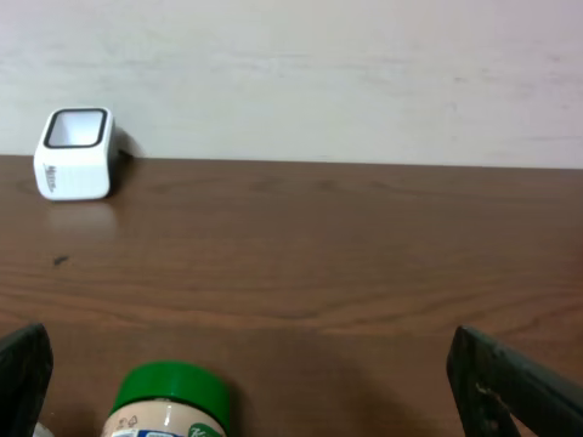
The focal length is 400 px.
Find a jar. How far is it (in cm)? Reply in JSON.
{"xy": [171, 404], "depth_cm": 19.3}
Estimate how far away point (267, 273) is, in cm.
38.3
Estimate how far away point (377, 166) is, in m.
0.607
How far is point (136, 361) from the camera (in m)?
0.294
